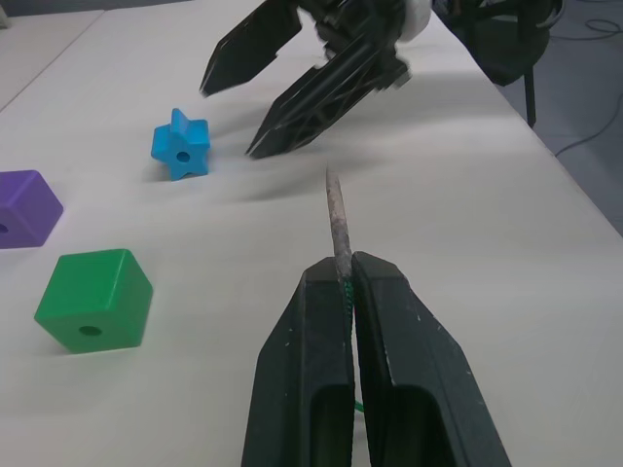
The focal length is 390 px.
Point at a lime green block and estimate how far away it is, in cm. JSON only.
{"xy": [93, 306], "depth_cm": 13.6}
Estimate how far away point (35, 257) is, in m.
0.192
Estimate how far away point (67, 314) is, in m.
0.134
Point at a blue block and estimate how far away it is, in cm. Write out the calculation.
Pixel: (180, 146)
Edge pixels: (178, 179), (183, 114)
Size in the image = sqrt((183 - 178)**2 + (179 - 114)**2) = 65 px
Actual size ~ 3.8 cm
Depth = focal length * actual size / size in the image = 390 * 3.8 / 65 = 22.8 cm
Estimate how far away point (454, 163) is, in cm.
22.3
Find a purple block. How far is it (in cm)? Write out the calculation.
Pixel: (31, 209)
Edge pixels: (31, 170), (31, 246)
Size in the image = 246 - 170 = 76 px
Actual size ~ 3.9 cm
Depth = focal length * actual size / size in the image = 390 * 3.9 / 76 = 20.0 cm
